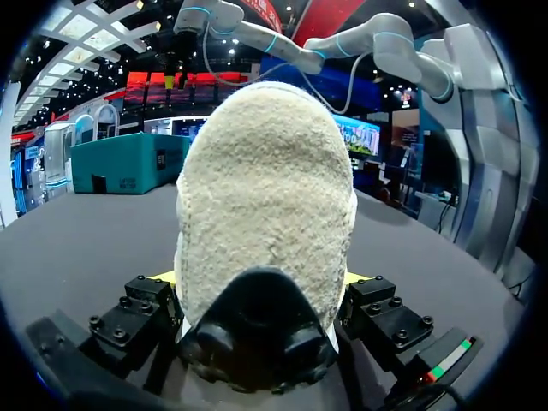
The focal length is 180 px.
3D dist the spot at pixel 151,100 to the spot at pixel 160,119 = 75 cm
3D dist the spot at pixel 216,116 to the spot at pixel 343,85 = 302 cm
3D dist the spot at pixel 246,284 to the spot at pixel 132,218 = 27 cm
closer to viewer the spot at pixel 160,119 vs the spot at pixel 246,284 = The spot at pixel 246,284
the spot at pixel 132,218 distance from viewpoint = 22 cm
